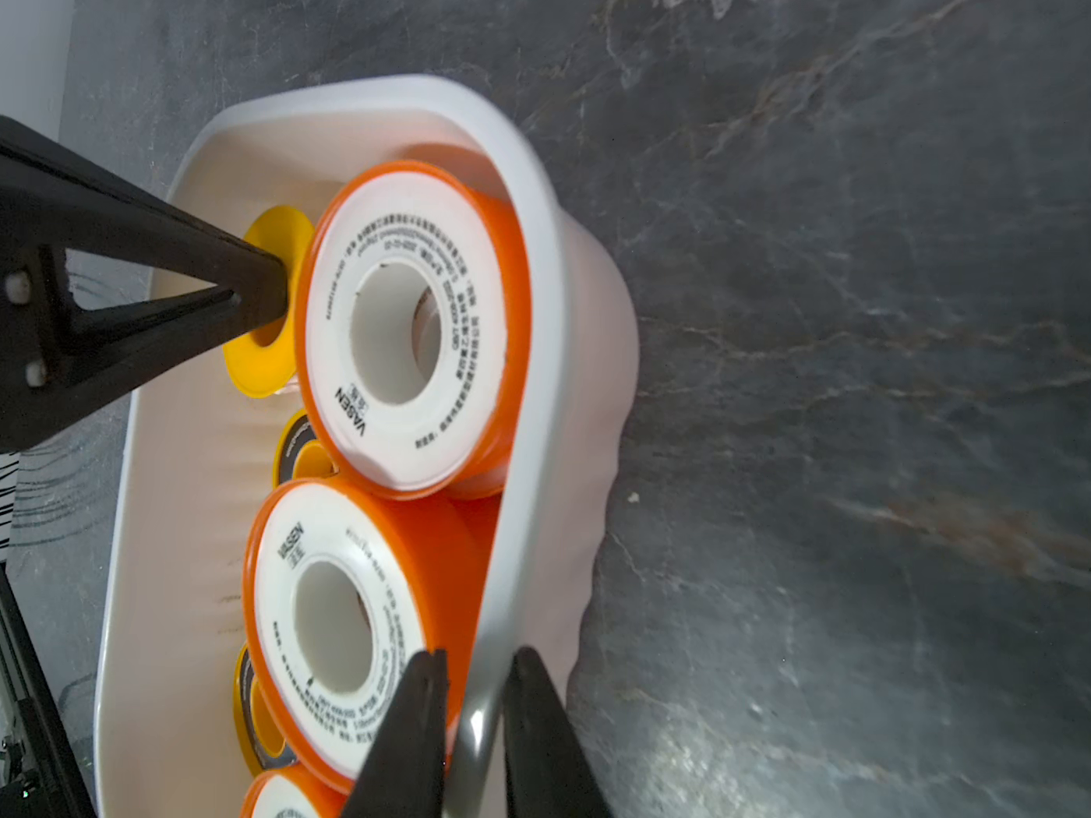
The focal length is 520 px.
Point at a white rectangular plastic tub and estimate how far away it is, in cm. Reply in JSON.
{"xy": [279, 149], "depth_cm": 15.0}
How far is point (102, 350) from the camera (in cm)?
14.4
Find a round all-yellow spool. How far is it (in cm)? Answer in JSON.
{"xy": [258, 354], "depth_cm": 16.8}
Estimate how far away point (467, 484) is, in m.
0.125
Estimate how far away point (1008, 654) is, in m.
0.094
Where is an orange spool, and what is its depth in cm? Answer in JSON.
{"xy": [361, 568], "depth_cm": 12.4}
